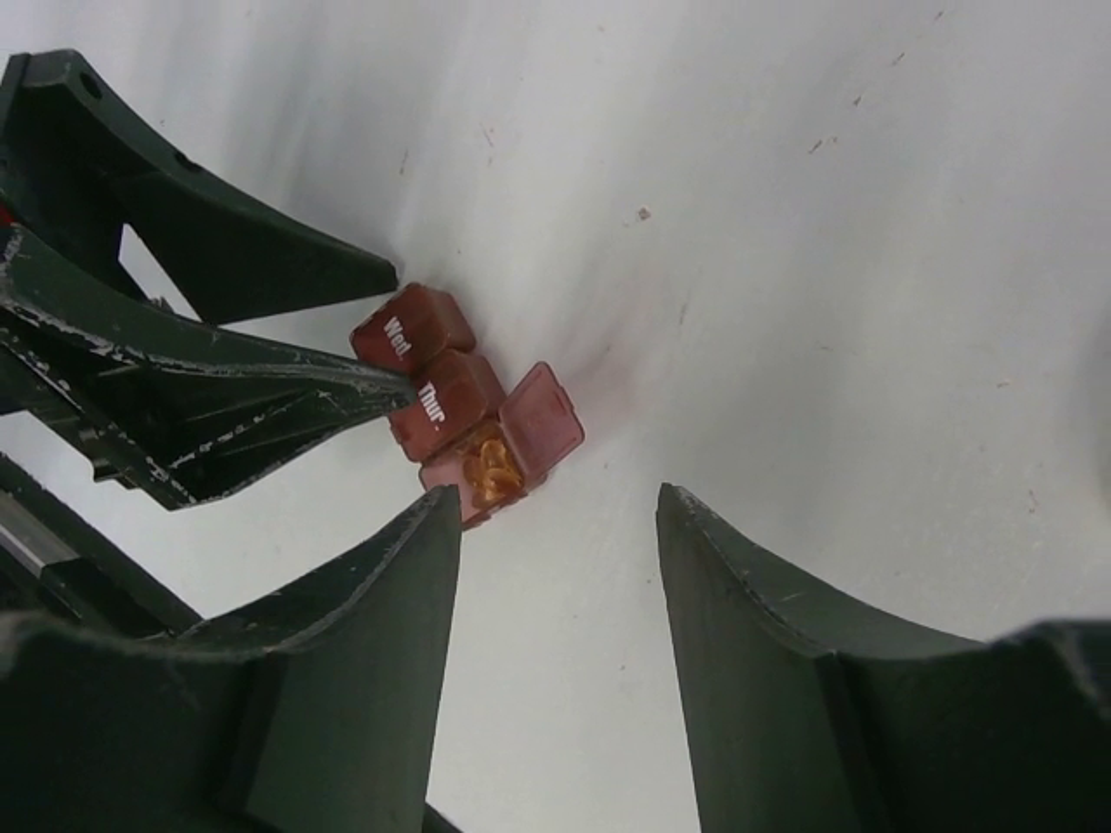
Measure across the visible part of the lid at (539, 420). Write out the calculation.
Actual size ≈ 2.8 cm
Opposite edges: (522, 382), (558, 463)
Size in the image = √((558 − 522)² + (463 − 382)²) = 89 px
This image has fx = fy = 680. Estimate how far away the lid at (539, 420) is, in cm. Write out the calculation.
Depth = focal length × actual size ÷ size in the image = 680 × 2.8 ÷ 89 = 21.4 cm
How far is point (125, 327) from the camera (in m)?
0.17
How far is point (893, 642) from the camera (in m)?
0.07
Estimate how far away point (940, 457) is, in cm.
19.3
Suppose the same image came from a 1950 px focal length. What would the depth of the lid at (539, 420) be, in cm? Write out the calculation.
Depth = focal length × actual size ÷ size in the image = 1950 × 2.8 ÷ 89 = 61.3 cm
